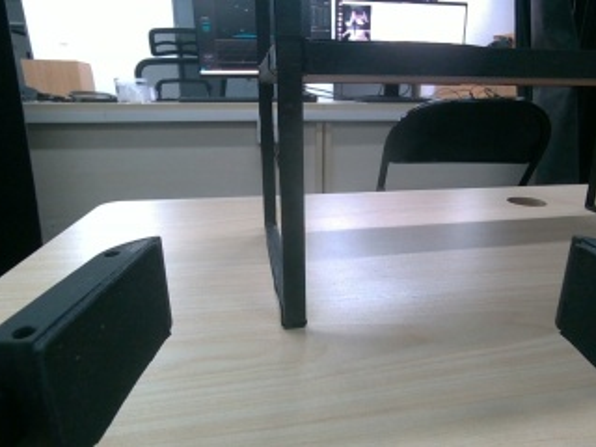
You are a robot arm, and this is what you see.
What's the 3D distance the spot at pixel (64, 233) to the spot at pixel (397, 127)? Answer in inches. 33.6 inches
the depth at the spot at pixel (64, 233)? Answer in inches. 19.1 inches
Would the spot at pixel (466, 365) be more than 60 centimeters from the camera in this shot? No
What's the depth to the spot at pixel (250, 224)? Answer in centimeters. 50.9 centimeters
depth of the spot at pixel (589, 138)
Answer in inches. 55.2 inches
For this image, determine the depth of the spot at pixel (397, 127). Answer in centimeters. 108.7 centimeters
